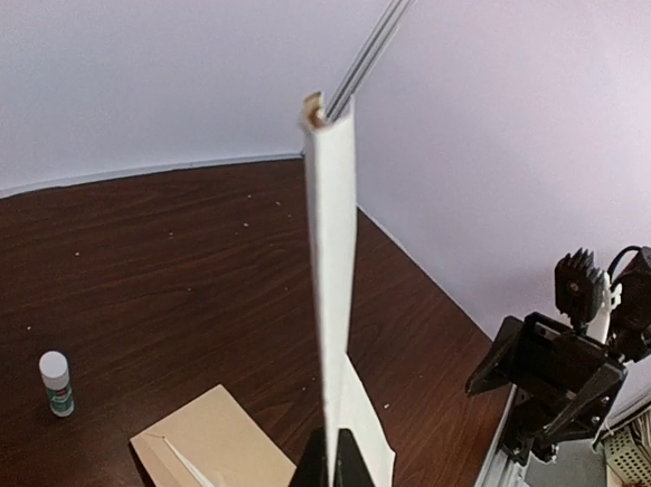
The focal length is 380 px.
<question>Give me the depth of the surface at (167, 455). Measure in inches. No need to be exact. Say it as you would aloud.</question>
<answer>twelve inches</answer>
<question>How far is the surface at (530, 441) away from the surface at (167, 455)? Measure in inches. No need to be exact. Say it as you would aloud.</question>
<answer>twenty-three inches</answer>
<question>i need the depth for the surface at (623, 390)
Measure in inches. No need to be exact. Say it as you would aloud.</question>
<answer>twenty-four inches</answer>
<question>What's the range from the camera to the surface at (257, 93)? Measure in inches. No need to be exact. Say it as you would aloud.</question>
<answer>twenty-seven inches</answer>
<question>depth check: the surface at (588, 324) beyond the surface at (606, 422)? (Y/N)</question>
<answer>N</answer>
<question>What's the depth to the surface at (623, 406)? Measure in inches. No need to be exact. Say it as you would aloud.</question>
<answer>twenty-four inches</answer>
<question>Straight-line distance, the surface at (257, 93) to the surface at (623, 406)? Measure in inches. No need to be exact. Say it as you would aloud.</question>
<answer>forty-one inches</answer>
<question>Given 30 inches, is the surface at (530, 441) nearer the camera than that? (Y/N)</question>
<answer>Y</answer>
